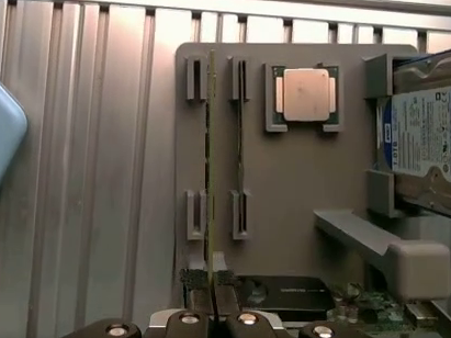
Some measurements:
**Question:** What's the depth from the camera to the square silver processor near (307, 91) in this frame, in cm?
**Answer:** The camera is 35.1 cm from the square silver processor near (307, 91).

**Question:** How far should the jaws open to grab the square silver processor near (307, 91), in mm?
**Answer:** The square silver processor near (307, 91): about 47 mm.

